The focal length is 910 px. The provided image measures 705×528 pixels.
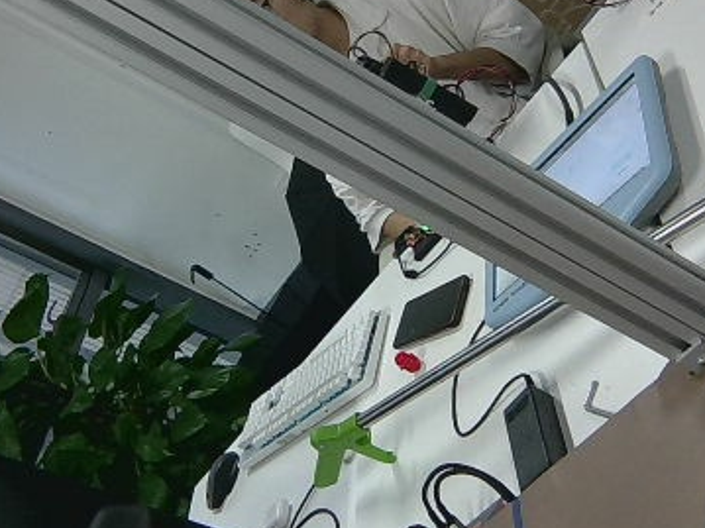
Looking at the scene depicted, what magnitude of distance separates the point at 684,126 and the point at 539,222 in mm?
444

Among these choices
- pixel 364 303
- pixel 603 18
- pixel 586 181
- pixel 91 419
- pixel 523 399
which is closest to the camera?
pixel 523 399

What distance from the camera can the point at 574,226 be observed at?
1.862 ft

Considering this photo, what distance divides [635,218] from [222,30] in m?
0.529

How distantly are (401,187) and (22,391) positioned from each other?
9.050ft

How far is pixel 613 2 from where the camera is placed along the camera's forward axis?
118.7 cm

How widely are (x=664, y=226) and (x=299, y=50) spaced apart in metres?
0.452

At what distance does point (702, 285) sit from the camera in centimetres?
59.7

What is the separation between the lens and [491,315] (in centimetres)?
104.0

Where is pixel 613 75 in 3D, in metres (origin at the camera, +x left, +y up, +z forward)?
(-0.322, 0.232, 1.110)

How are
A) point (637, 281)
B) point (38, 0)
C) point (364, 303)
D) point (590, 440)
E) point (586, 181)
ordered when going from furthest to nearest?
point (364, 303) > point (586, 181) > point (590, 440) > point (637, 281) > point (38, 0)

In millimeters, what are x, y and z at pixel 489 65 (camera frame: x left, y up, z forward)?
(-225, 324, 1472)

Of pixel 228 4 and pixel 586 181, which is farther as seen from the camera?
pixel 586 181

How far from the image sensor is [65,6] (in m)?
0.483

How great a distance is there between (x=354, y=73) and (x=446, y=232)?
4.65 inches

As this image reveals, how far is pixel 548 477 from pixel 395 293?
0.684m

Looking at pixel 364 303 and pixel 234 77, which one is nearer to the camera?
pixel 234 77

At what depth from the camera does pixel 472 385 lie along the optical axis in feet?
3.521

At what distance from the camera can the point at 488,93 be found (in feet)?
4.794

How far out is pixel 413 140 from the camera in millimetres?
532

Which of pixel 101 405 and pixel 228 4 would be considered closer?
pixel 228 4

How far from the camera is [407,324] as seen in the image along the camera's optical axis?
1.294 m

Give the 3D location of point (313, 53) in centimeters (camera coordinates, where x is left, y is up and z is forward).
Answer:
(2.2, 11.8, 50.7)
